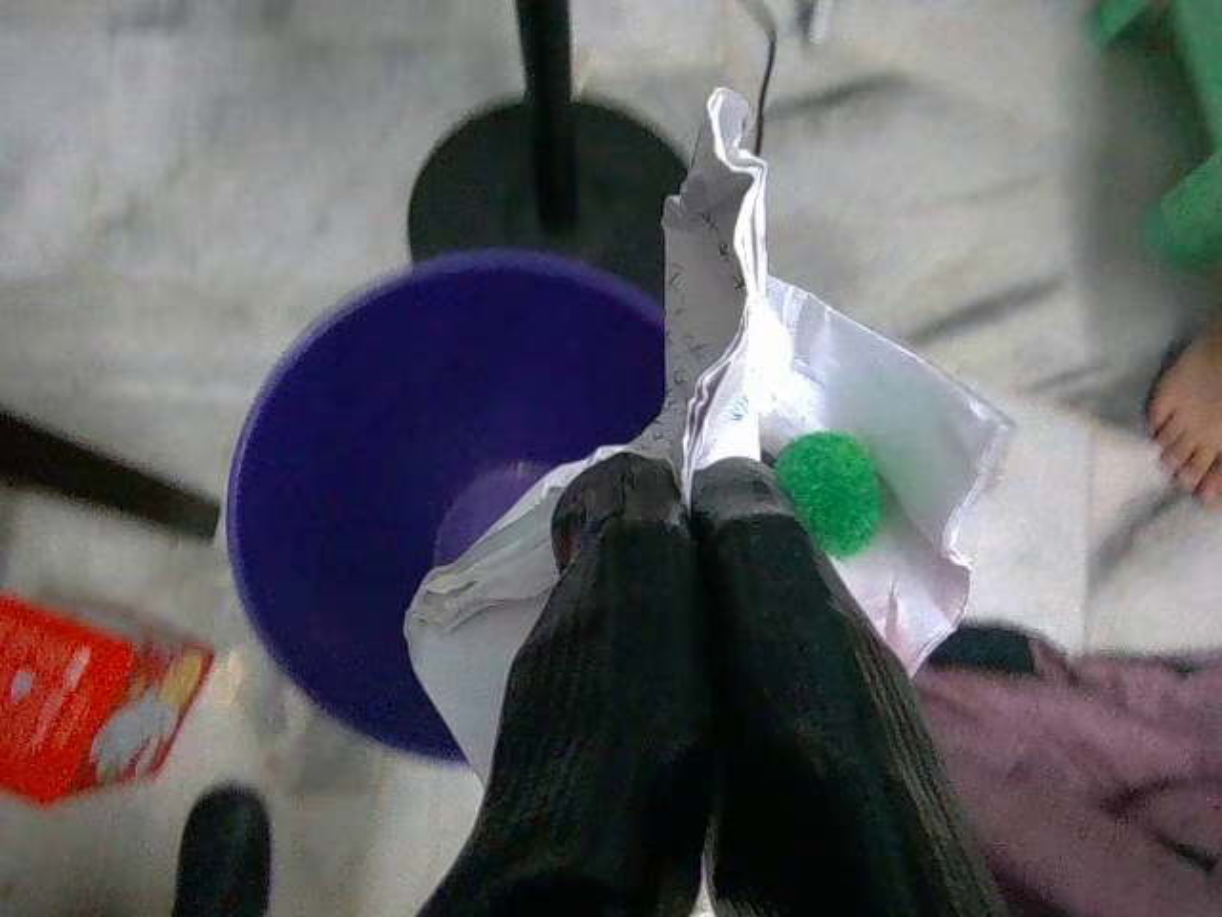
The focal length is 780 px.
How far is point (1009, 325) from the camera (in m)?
0.767
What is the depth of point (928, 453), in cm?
11.2
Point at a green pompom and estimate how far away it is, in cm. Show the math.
Position in the image: (825, 469)
Edges: (808, 436), (864, 547)
Apparent size = √((864 - 808)² + (547 - 436)²) = 124 px
Actual size ≈ 1.9 cm
Distance = focal length · actual size / apparent size = 780 · 1.9 / 124 = 12.0 cm
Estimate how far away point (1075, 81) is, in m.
0.854
